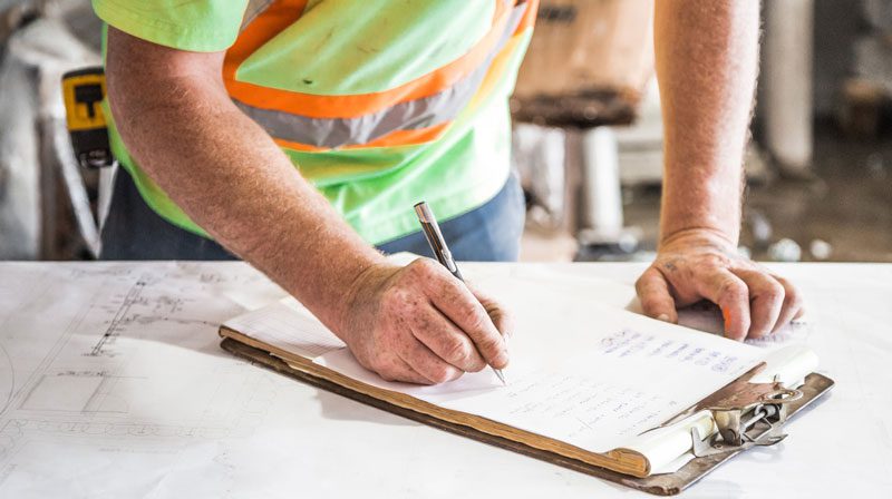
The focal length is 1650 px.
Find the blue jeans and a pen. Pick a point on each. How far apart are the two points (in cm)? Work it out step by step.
Blue jeans: at (181, 243), depth ≈ 135.9 cm
Pen: at (442, 251), depth ≈ 110.0 cm
Offset across the image ≈ 21.6 cm
Depth offset = 135.9 − 110.0 = 25.9 cm
Straight-line distance = √(offset across the image² + depth offset²) = √(21.6² + 25.9²) = 33.7 cm
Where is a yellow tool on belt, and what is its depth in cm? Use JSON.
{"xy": [87, 116], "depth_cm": 136.1}
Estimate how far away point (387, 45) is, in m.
1.20
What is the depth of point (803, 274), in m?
1.24
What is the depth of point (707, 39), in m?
1.29
